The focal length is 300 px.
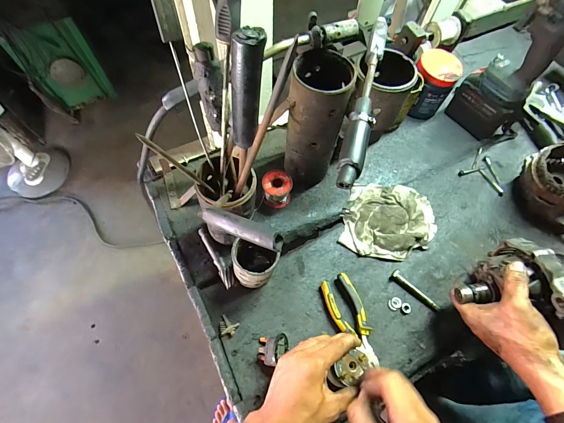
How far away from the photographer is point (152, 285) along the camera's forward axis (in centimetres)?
140.5

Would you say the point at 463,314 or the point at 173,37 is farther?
the point at 463,314

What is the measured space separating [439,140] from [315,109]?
40.2cm

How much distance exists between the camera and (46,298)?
131.5cm

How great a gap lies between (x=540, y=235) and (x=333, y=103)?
1.667 ft

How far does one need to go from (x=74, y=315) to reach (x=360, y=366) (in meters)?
1.36

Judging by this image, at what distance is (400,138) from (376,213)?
0.21 meters

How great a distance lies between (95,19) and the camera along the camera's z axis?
1611 millimetres

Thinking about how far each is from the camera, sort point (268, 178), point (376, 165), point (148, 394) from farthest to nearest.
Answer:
point (148, 394) > point (376, 165) > point (268, 178)

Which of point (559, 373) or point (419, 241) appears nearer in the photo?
point (559, 373)

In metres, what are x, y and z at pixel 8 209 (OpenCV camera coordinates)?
(-1.315, -0.011, 1.429)

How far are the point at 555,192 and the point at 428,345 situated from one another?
354mm

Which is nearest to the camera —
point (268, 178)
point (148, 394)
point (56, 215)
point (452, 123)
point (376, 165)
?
point (268, 178)

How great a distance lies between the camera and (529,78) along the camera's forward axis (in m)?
0.55

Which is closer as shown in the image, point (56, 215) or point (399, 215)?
point (399, 215)

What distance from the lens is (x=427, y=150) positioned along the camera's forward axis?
0.66 metres

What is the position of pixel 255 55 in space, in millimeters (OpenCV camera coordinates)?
(-23, -134, 255)

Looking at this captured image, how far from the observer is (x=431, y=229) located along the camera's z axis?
550 millimetres

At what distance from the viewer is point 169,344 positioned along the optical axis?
1.24 m

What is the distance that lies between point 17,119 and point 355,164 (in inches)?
73.50

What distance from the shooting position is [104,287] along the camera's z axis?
4.494ft

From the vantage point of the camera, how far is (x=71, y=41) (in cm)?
152.6

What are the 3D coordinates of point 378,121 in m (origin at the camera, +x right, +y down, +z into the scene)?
(0.147, -0.137, 0.454)
